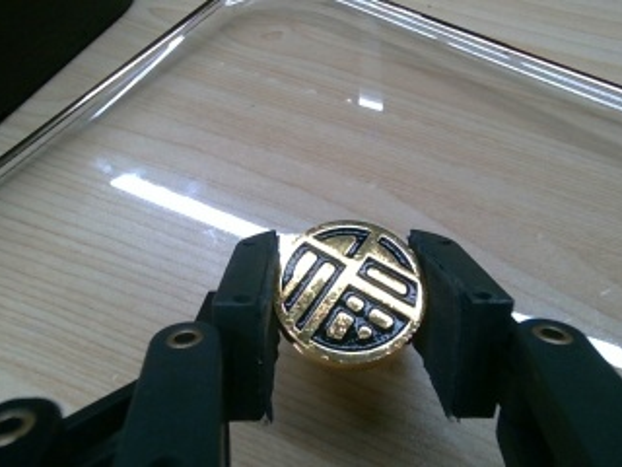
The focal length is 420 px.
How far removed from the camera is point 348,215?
139 mm

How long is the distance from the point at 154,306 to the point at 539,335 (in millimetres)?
99

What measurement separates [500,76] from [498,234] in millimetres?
78

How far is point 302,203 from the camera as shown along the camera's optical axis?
14.1 centimetres

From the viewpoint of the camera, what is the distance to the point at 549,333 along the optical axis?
6.6 cm

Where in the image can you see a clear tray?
[189, 117]

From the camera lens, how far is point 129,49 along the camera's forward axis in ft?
0.595

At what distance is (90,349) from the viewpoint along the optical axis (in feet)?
0.380

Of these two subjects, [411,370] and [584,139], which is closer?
[411,370]

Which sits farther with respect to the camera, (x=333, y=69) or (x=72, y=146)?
(x=333, y=69)

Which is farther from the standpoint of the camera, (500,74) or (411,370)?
(500,74)

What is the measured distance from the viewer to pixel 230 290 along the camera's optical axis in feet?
0.240

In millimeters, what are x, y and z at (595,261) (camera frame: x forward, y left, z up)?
(131, -89, -9)

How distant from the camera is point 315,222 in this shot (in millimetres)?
137

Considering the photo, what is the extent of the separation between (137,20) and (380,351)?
19.0 cm

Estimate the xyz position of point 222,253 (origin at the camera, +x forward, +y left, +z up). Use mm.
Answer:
(131, 27, -6)

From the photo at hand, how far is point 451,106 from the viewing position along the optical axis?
0.166 meters

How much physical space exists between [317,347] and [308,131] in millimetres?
100
